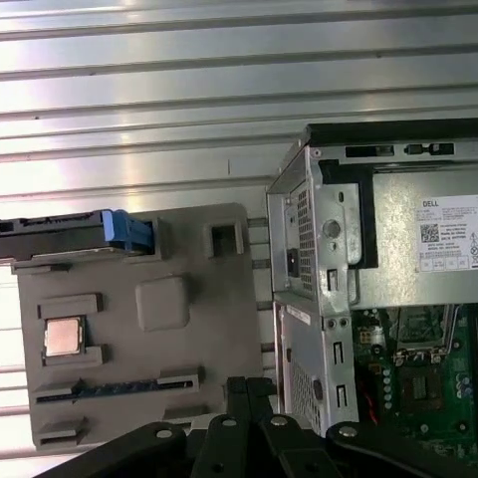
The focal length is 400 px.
breadth of the small silver chip (cm)	3.3
range to the small silver chip (cm)	35.5
